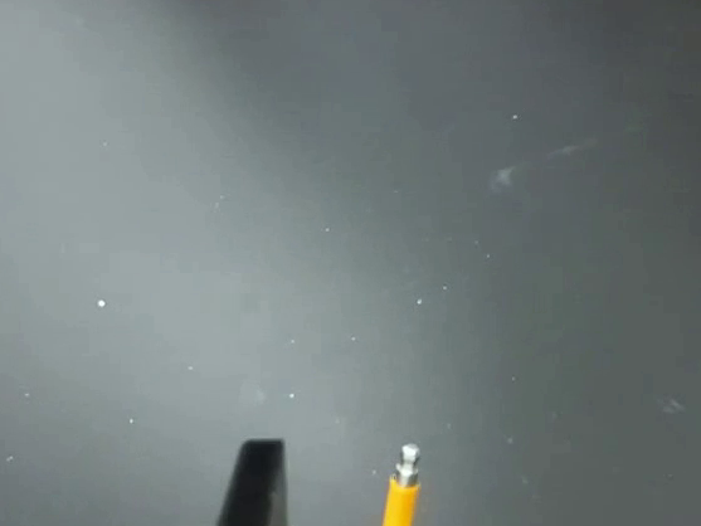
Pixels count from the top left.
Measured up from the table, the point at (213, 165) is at 0.00m.
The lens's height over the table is 0.37m.
